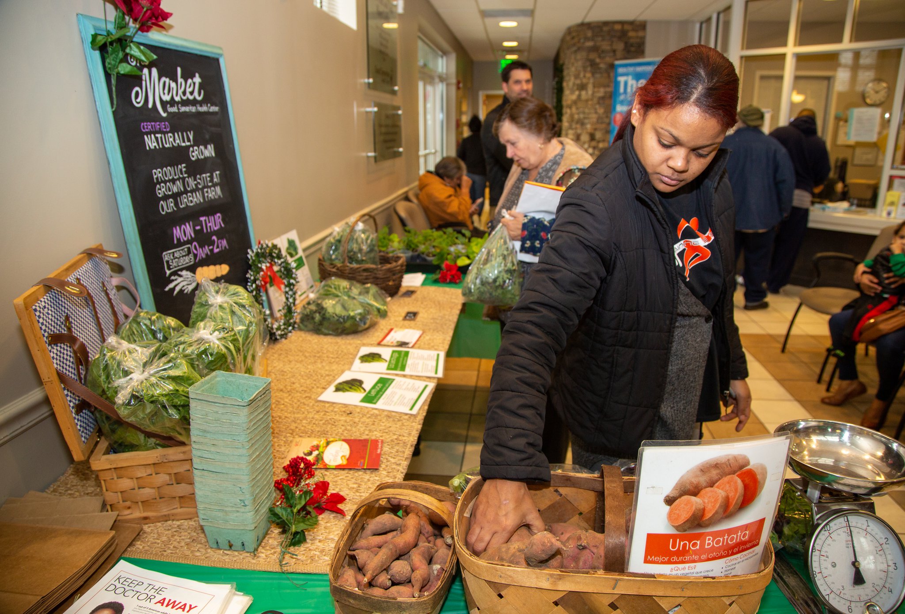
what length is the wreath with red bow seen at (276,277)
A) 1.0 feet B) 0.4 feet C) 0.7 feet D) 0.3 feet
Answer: A) 1.0 feet
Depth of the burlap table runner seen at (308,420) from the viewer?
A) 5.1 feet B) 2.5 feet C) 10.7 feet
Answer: A) 5.1 feet
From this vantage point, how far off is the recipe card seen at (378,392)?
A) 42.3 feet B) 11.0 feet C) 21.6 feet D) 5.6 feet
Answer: D) 5.6 feet
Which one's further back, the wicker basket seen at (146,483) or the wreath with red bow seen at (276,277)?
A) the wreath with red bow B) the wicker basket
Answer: A) the wreath with red bow
